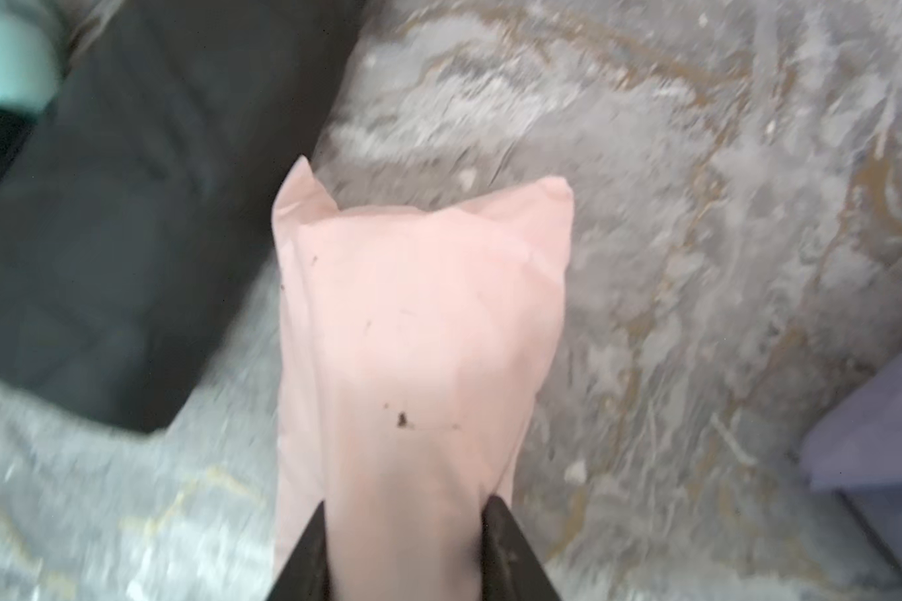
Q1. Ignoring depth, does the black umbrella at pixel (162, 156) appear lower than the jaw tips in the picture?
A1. No

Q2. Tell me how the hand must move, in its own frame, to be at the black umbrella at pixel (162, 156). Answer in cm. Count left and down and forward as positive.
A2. +6.0, -6.4, +4.1

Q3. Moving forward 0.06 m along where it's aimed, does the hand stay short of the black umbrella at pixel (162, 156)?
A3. No

